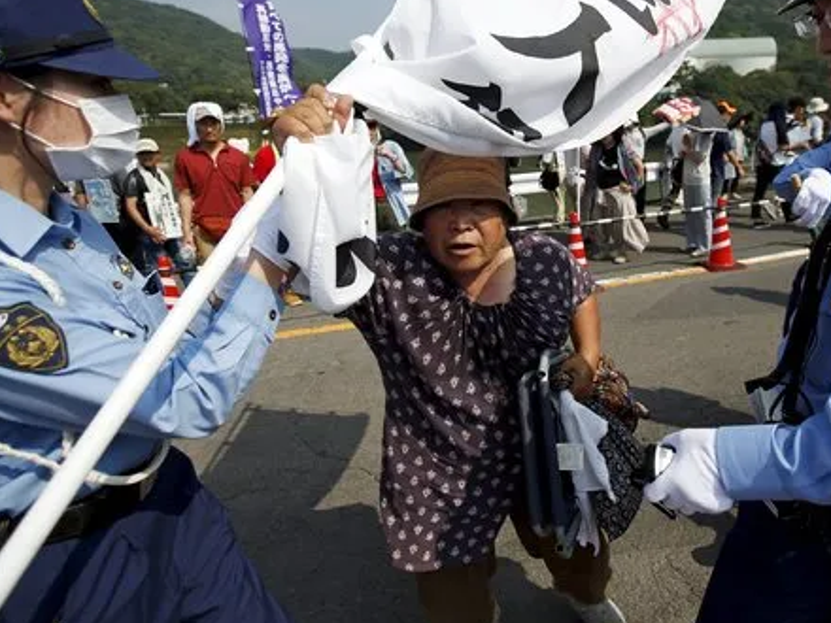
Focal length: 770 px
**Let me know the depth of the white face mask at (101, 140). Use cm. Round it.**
85 centimeters

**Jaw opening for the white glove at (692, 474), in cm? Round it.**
8 centimeters

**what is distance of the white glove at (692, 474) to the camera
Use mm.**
753 millimeters

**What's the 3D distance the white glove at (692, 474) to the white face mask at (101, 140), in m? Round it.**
0.73 meters

